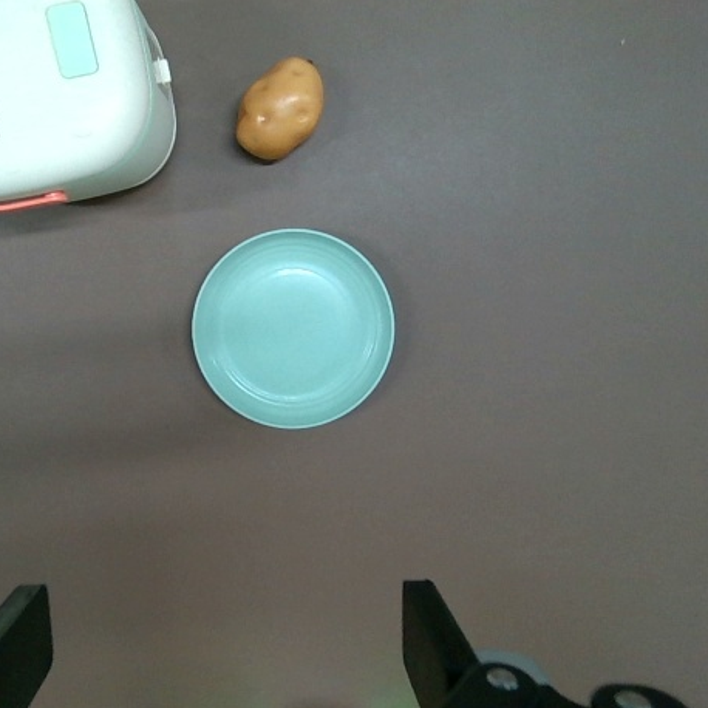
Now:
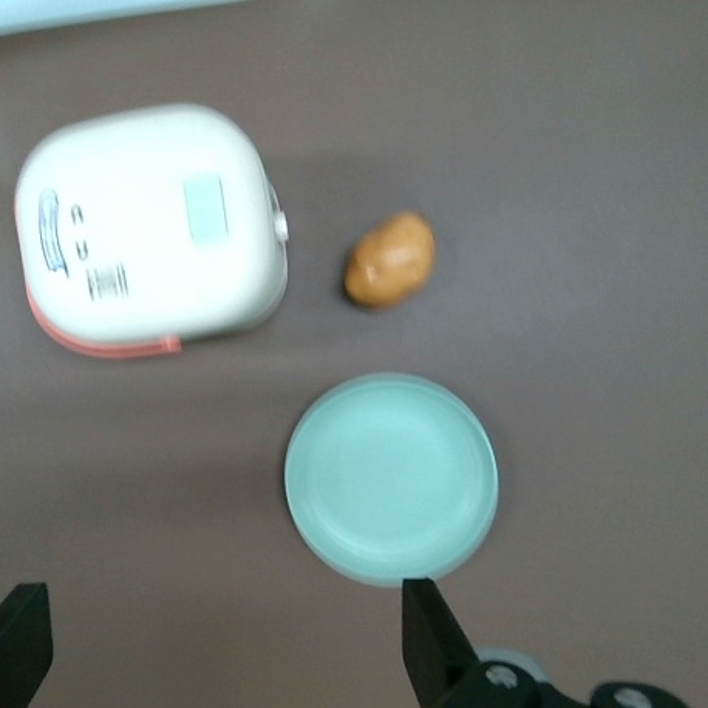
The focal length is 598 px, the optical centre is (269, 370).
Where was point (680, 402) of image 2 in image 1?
[559, 240]
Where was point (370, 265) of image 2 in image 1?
[260, 114]
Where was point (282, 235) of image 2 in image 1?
[163, 78]
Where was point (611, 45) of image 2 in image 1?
out of view
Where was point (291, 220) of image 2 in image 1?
[177, 68]
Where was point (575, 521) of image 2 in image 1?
[466, 359]
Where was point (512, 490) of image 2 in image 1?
[409, 334]
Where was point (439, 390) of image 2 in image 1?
[337, 241]
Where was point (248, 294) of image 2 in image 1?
[126, 137]
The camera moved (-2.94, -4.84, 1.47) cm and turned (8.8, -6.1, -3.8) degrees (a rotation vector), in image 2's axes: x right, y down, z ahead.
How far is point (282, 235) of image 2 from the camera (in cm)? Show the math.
In image 1: (163, 78)
Lens distortion: small
Without the rotation = (163, 78) rotated by (-8.8, 6.1, 3.8) degrees = (247, 183)
Shift in y = 183 - 235 = -52 px
Pixels from centre = 183 - 370 = -187 px
Depth = (focal length · move down - pixels from centre · move ahead) / shift = (598 · (-4.84) - (-187) · 1.47) / (-52) = (-2894.32 - (-274.89)) / (-52) = -2619.43 / (-52) = 50.4 cm
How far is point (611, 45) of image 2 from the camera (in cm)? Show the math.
In image 1: out of view, so can't triangulate
Depth by eye ≈ 54.2 cm
